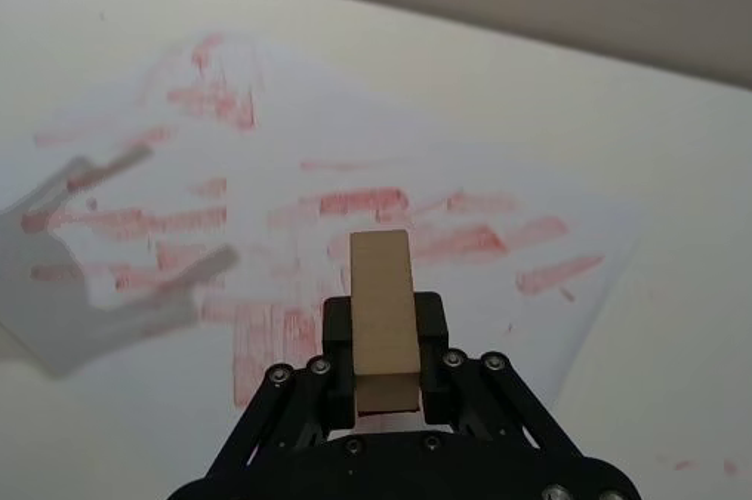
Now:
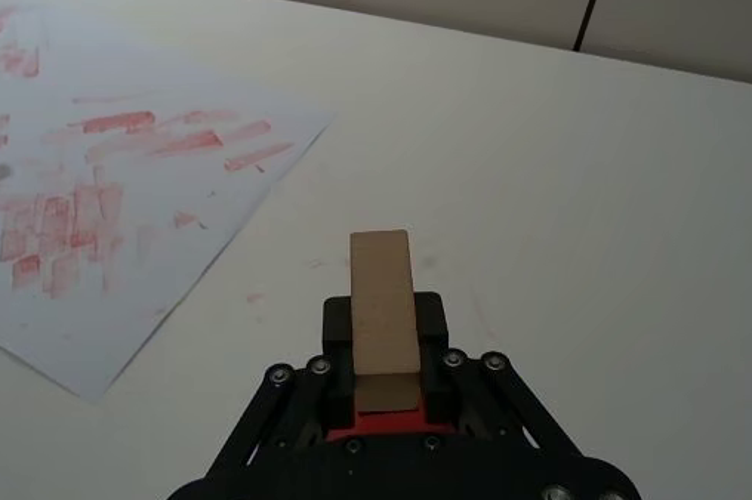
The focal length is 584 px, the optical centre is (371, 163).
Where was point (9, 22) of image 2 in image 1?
[216, 54]
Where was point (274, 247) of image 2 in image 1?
[615, 432]
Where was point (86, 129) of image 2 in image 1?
[323, 209]
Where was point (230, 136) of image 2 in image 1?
[514, 238]
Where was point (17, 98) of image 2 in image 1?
[233, 156]
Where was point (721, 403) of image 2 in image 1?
out of view
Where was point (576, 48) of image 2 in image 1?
out of view
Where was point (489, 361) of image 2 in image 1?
on the gripper
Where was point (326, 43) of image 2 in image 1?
[606, 108]
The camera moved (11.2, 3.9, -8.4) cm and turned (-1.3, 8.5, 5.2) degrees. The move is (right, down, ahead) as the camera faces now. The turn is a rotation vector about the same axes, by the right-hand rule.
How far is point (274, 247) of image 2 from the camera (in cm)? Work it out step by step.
In image 1: (615, 432)
Lens distortion: small
With the camera's turn undone = (615, 432) rotated by (1.3, -8.5, -5.2) degrees = (538, 385)
Disparity in x = 538 - 274 = 264 px
Pixels from centre = 538 - 371 = 167 px
Depth = (focal length · move right - pixels from centre · move ahead) / disparity = (584 · 11.2 - 167 · (-8.4)) / 264 = (6540.8 - (-1402.8)) / 264 = 7943.6 / 264 = 30.1 cm
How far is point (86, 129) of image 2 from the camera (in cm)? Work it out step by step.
In image 1: (323, 209)
Lens distortion: small
With the camera's turn undone = (323, 209) rotated by (1.3, -8.5, -5.2) degrees = (238, 205)
Disparity in x = 238 - 86 = 152 px
Pixels from centre = 238 - 371 = -133 px
Depth = (focal length · move right - pixels from centre · move ahead) / disparity = (584 · 11.2 - (-133) · (-8.4)) / 152 = (6540.8 - 1117.2) / 152 = 5423.6 / 152 = 35.7 cm
